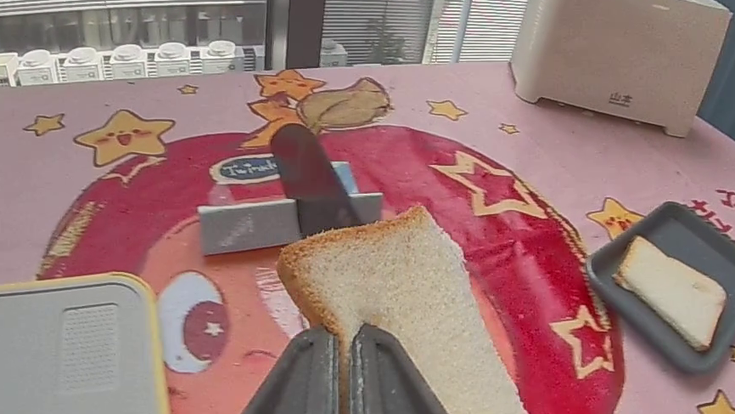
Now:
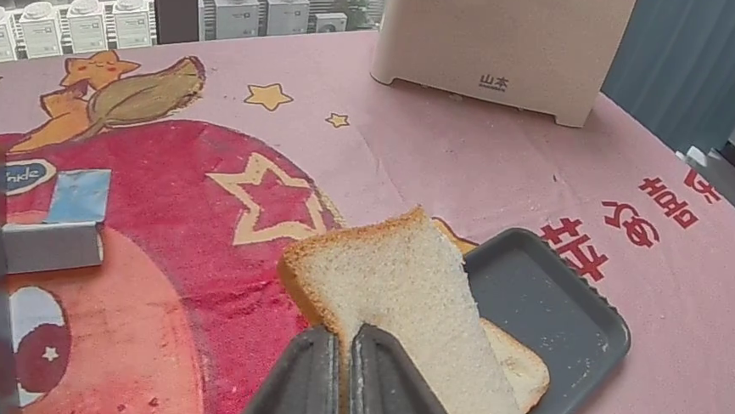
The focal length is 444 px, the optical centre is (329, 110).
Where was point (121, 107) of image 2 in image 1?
[328, 114]
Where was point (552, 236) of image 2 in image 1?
[693, 210]
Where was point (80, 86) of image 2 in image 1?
[279, 97]
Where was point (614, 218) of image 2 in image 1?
[727, 201]
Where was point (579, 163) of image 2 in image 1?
[691, 162]
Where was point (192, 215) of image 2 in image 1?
[433, 195]
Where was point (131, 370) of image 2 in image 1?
hidden
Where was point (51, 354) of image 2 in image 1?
hidden
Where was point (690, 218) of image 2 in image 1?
out of view
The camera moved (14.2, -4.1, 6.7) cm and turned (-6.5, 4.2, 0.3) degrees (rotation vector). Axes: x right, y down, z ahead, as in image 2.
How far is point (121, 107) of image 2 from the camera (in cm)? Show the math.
In image 1: (328, 114)
Lens distortion: too large to triangulate
Depth: about 35.0 cm
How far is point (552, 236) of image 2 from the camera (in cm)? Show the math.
In image 1: (693, 210)
Lens distortion: too large to triangulate
Depth: about 29.9 cm
